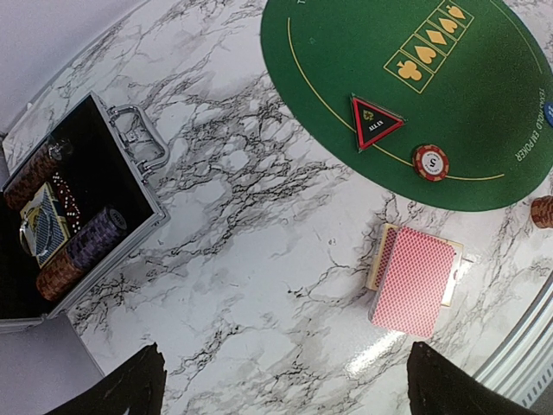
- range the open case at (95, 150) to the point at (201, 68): 16.5 cm
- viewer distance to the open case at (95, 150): 29.6 cm
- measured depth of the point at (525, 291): 26.2 cm
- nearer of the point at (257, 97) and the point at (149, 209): The point at (149, 209)
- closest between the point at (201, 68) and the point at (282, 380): The point at (282, 380)
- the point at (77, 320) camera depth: 28.5 cm
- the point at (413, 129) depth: 29.8 cm
